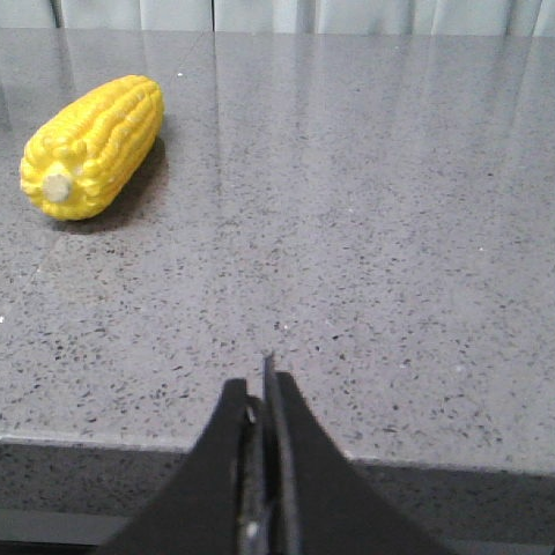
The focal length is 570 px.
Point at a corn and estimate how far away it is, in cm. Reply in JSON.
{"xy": [94, 146], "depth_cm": 27.5}
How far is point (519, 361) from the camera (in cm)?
21.1
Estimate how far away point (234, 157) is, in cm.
37.4
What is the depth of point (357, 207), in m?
0.315
